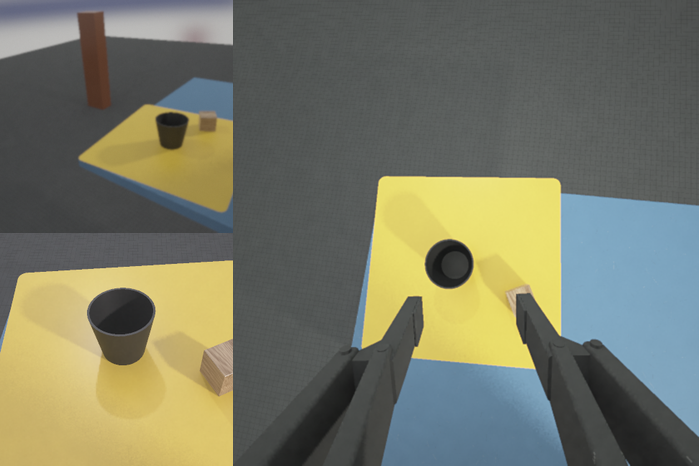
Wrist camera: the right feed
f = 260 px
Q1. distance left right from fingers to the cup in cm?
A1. left by 3.7

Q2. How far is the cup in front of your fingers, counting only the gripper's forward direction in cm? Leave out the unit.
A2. 36.0

